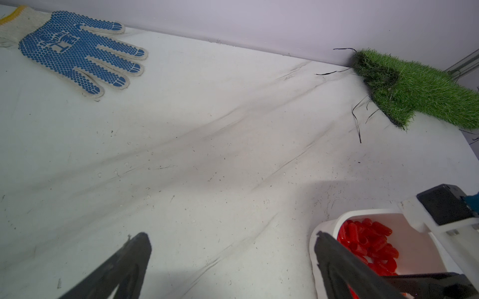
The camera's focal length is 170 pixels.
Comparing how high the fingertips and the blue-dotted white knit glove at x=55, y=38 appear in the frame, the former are lower.
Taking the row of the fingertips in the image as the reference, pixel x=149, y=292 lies below it.
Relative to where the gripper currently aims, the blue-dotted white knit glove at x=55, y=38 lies 304mm left and 113mm up.
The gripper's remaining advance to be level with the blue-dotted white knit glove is 269mm.
